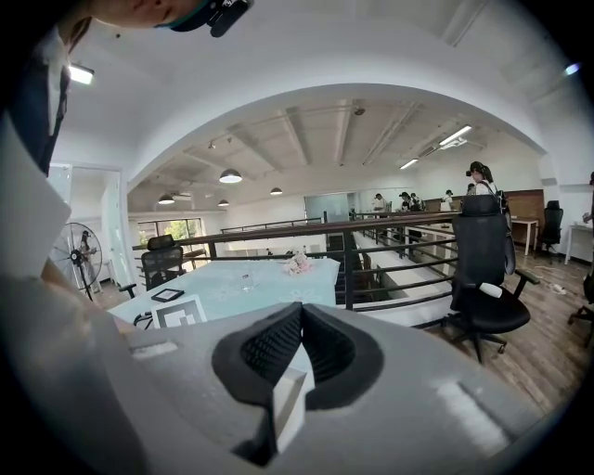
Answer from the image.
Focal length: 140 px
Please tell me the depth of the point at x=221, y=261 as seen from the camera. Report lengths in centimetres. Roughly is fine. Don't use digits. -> one hundred fourteen centimetres
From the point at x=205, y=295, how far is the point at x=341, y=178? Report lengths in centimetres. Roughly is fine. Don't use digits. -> six hundred twenty-four centimetres
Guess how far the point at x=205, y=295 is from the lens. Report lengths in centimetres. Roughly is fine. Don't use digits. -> fifty-seven centimetres
